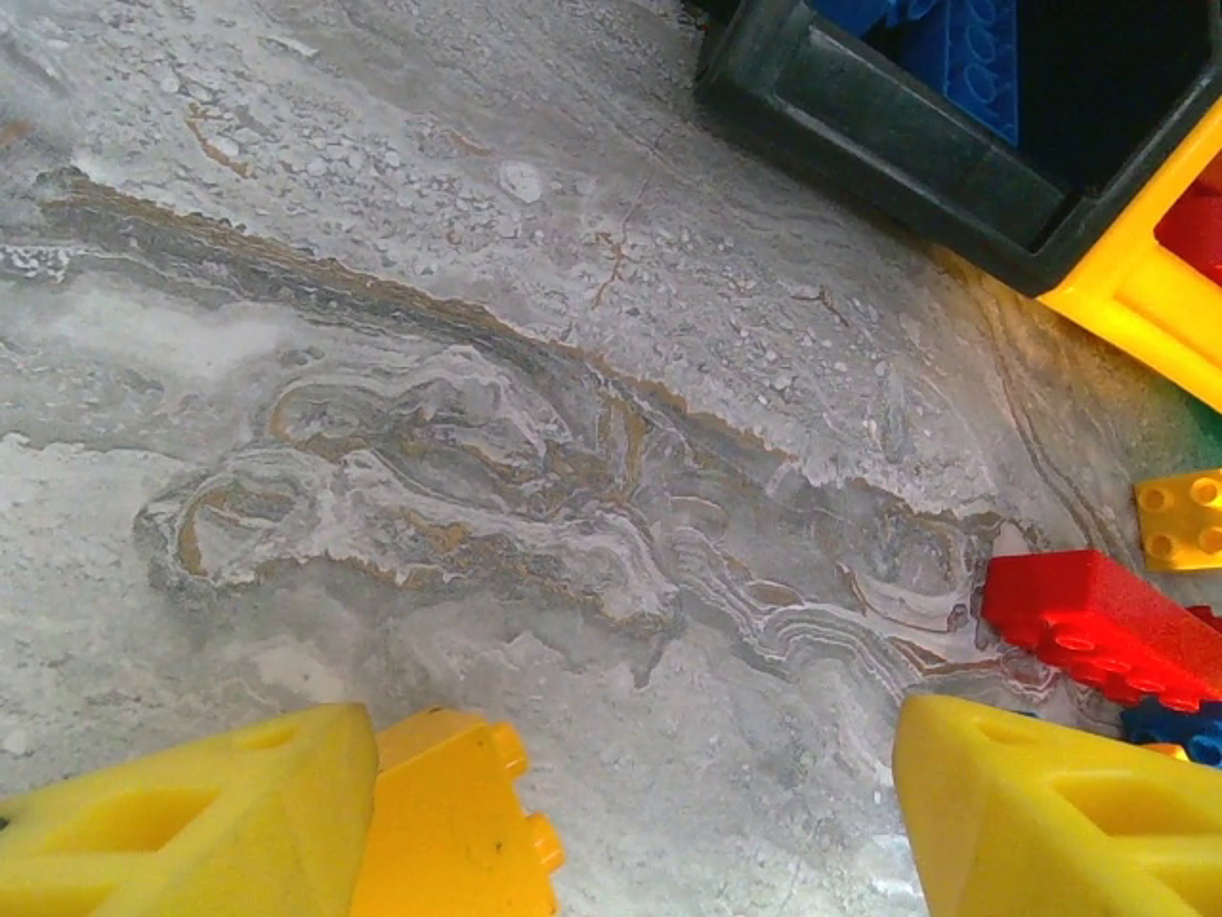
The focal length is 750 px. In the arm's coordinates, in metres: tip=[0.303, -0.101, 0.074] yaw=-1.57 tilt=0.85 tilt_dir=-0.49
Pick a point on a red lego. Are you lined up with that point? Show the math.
Red lego: pixel (1075, 610)
Spot straight below the gripper: (481, 717)
Gap right in the image: about 0.147 m
Gap up in the image: about 0.024 m
Image right, in the arm's axes = (cos(yaw), sin(yaw)) = (cos(-1.57), sin(-1.57)) = (0.001, -1.000)
Image up, in the arm's axes = (-sin(yaw), cos(yaw)) = (1.000, 0.001)
Move = gap right * image right + gap up * image up = 0.147 * (0.001, -1.000) + 0.024 * (1.000, 0.001) = (0.024, -0.147) m
Goal = tip + move = (0.303, -0.101) + (0.024, -0.147) = (0.327, -0.248) m
Length of the move = sqrt(0.024^2 + (-0.147)^2) = 0.149 m
Lined up (within 0.02 m)? 0.149 >= 0.02, so no
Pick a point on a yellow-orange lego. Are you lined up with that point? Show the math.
Yellow-orange lego: pixel (1177, 507)
Spot straight below the gripper: (481, 717)
Gap right in the image: about 0.234 m
Gap up in the image: about 0.063 m
Image right, in the arm's axes = (cos(yaw), sin(yaw)) = (cos(-1.57), sin(-1.57)) = (0.001, -1.000)
Image up, in the arm's axes = (-sin(yaw), cos(yaw)) = (1.000, 0.001)
Move = gap right * image right + gap up * image up = 0.234 * (0.001, -1.000) + 0.063 * (1.000, 0.001) = (0.063, -0.234) m
Goal = tip + move = (0.303, -0.101) + (0.063, -0.234) = (0.366, -0.335) m
Length of the move = sqrt(0.063^2 + (-0.234)^2) = 0.242 m
Lined up (within 0.02 m)? 0.242 >= 0.02, so no
